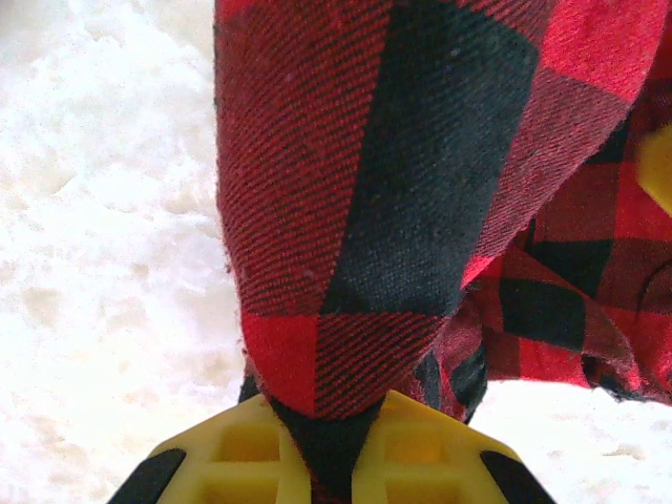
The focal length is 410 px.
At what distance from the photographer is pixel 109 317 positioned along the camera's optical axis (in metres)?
0.281

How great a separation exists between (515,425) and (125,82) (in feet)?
1.055

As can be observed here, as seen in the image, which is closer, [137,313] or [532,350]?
[532,350]

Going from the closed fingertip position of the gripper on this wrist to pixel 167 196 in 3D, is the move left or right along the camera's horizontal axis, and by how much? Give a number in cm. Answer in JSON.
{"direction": "left", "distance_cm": 9.9}

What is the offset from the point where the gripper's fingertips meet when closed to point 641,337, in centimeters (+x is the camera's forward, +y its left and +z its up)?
(10.0, -14.7, -0.5)

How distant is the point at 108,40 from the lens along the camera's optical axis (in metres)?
0.224

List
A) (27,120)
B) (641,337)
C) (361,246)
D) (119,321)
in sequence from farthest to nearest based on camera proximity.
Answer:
(119,321), (27,120), (641,337), (361,246)

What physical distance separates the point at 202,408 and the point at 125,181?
166mm

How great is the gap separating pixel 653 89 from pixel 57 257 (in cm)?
34.6

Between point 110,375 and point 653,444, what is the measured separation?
1.224 ft

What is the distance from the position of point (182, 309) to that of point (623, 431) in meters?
0.299

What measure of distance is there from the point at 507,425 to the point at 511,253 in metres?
0.134

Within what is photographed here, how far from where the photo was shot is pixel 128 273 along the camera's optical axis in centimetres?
26.9

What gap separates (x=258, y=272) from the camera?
57 millimetres

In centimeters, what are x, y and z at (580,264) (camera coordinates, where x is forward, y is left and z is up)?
(20.4, -12.5, -0.4)

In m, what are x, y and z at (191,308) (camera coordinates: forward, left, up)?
(0.272, 0.091, -0.035)

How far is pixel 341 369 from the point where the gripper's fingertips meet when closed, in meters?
0.039

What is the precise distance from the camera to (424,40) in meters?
0.045

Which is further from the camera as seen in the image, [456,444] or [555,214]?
[555,214]

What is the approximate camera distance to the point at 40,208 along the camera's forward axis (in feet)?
0.855

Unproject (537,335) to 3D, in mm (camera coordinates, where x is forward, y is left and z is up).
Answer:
(202, -102, -39)

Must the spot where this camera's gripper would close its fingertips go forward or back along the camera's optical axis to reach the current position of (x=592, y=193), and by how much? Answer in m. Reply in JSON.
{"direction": "forward", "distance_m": 0.104}

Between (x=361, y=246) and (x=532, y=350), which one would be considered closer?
(x=361, y=246)

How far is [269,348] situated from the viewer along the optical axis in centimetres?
6.0

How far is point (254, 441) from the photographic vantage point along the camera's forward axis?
71 mm

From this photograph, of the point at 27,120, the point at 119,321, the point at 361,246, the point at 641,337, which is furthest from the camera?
the point at 119,321

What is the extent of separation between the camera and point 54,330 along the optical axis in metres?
0.290
